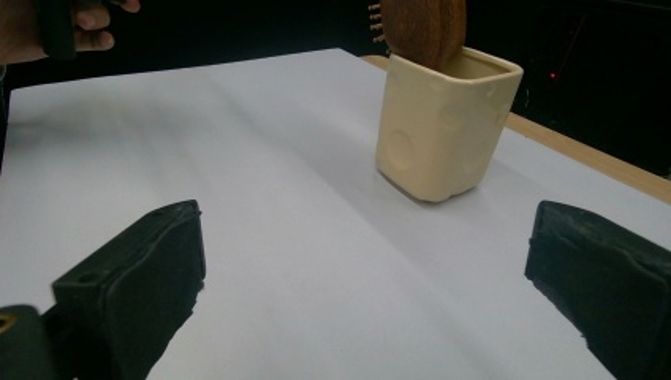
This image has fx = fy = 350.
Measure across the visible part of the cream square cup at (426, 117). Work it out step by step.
Actual size ≈ 9.7 cm
Edges: (383, 103), (497, 141)
Size in the image = √((497 - 383)² + (141 - 103)²) = 120 px
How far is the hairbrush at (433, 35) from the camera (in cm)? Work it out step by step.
Actual size ≈ 6.7 cm
Edges: (380, 35), (464, 35)
Size in the image = 464 - 380 = 84 px
Distance from the camera = focal length · actual size / size in the image = 350 · 6.7 / 84 = 27.9 cm
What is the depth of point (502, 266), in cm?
24.2
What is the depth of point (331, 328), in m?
0.199
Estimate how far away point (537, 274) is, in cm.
8.4
